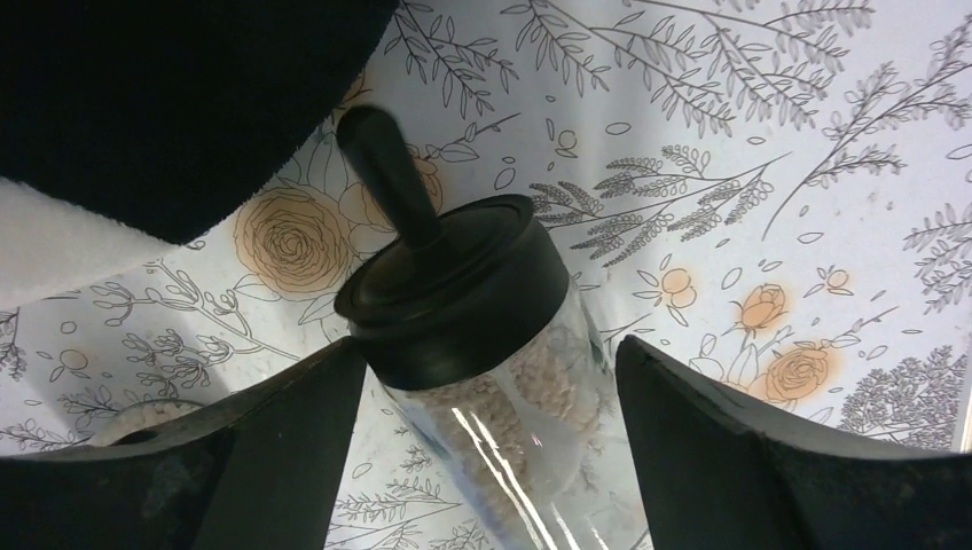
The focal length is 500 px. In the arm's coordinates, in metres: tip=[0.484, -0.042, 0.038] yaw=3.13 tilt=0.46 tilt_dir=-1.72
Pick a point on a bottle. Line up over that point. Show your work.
Bottle: pixel (460, 304)
Spot straight below the gripper: (488, 341)
Error right in the image ~ -0.008 m
Error up in the image ~ 0.023 m
Image right, in the arm's axes = (cos(yaw), sin(yaw)) = (cos(3.13), sin(3.13)) = (-1.000, 0.012)
Image up, in the arm's axes = (-sin(yaw), cos(yaw)) = (-0.012, -1.000)
Move = error right * image right + error up * image up = -0.008 * (-1.000, 0.012) + 0.023 * (-0.012, -1.000) = (0.008, -0.023) m
Target = tip + move = (0.484, -0.042) + (0.008, -0.023) = (0.492, -0.065) m
Length of the move = sqrt(0.008**2 + (-0.023)**2) = 0.024 m
Lined up before moving (within 0.02 m)? 0.024 >= 0.02, so no
